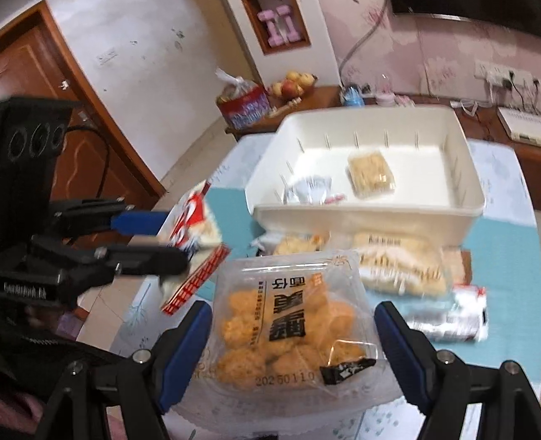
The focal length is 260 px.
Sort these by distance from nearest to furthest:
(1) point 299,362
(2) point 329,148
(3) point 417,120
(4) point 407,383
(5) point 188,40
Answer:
(4) point 407,383 → (1) point 299,362 → (3) point 417,120 → (2) point 329,148 → (5) point 188,40

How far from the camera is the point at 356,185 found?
396 millimetres

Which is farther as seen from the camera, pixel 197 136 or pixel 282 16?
pixel 197 136

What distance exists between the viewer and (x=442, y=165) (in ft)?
1.219

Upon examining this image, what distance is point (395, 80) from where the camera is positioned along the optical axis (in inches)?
43.76

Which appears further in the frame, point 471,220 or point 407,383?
point 471,220

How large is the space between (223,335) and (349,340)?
56 millimetres

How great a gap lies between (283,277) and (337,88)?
4.279 ft

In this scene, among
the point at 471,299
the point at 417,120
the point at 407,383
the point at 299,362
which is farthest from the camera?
the point at 417,120

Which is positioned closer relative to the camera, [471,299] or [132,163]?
[471,299]

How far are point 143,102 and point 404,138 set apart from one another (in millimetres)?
2095

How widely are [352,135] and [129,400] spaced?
0.506 meters

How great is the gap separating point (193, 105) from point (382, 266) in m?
2.508

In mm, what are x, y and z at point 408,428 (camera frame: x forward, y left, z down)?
(170, -139, 215)

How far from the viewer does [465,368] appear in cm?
5.3

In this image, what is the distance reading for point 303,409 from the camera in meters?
0.081

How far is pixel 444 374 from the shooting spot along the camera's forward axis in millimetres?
53

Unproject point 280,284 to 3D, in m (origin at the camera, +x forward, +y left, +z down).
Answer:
(0.124, -0.005, 0.032)

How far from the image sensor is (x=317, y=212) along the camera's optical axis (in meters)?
0.306

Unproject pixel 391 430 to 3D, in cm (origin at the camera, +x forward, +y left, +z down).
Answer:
(17.7, -12.1, 21.8)

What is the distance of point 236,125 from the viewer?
1.156 m

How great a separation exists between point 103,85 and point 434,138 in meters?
2.107

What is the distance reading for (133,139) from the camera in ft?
5.957
